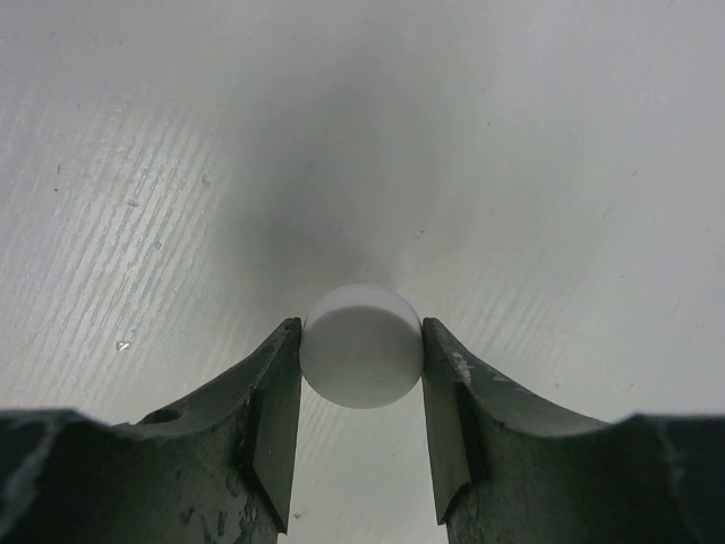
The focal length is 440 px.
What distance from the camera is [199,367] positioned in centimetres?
16.0

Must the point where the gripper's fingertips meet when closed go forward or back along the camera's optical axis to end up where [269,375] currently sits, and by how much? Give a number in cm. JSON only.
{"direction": "back", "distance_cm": 5.3}

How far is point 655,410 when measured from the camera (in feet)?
0.737

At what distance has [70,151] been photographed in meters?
0.136

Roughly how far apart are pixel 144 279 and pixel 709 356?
0.877 ft

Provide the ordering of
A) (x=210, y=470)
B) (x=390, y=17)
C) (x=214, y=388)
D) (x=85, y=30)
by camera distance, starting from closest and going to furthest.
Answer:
(x=210, y=470) < (x=214, y=388) < (x=85, y=30) < (x=390, y=17)

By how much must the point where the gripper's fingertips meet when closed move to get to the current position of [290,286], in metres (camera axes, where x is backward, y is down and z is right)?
(-0.013, -0.014, -0.027)

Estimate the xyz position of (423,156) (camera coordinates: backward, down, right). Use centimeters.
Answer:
(-16.5, -4.2, 2.0)

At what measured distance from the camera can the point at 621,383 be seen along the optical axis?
21.4 cm

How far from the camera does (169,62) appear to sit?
0.137m

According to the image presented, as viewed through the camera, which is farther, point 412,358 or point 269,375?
point 412,358

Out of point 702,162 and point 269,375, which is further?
point 702,162

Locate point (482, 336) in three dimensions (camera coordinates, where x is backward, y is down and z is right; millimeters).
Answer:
(-188, 28, 48)

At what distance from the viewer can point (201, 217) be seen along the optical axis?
0.490ft

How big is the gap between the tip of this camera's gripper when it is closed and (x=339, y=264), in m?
0.028

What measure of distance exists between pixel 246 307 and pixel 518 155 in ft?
0.393

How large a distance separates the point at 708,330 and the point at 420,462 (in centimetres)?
16.2

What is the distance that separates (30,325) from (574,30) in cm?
22.2

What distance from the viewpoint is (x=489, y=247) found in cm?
18.0

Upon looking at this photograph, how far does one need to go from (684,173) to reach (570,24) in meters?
0.088

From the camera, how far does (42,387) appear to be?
0.148m

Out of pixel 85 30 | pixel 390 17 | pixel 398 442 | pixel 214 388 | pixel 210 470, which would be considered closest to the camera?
pixel 210 470

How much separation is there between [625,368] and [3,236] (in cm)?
25.8

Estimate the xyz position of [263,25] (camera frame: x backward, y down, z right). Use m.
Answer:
(-0.142, -0.079, -0.034)

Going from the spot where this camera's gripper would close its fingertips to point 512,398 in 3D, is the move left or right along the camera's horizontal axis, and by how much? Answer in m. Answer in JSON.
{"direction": "right", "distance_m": 0.029}

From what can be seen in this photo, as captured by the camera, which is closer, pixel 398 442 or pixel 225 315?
pixel 225 315

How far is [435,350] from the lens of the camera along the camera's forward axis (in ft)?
0.391
